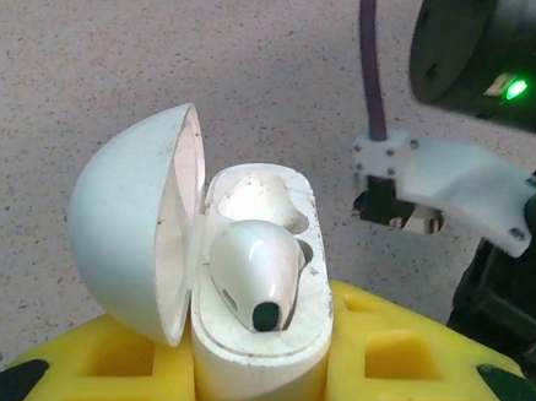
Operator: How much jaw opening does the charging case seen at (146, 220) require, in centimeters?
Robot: About 4.5 cm
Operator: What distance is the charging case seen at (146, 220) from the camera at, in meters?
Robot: About 0.064 m
